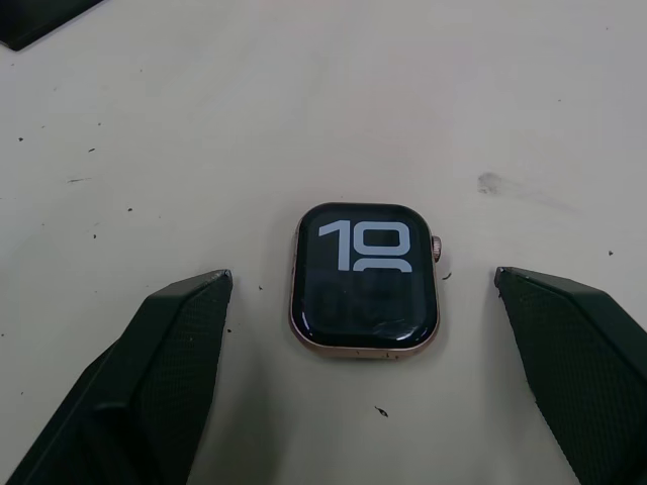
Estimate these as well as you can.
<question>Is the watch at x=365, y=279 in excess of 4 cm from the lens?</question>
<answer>yep</answer>
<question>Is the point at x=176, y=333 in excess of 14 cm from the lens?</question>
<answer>nope</answer>
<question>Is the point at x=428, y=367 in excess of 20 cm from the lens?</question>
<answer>nope</answer>
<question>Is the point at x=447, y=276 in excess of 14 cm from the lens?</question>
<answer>nope</answer>
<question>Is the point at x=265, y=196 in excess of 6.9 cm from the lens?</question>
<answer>yep</answer>
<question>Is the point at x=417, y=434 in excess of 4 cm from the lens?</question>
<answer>yep</answer>
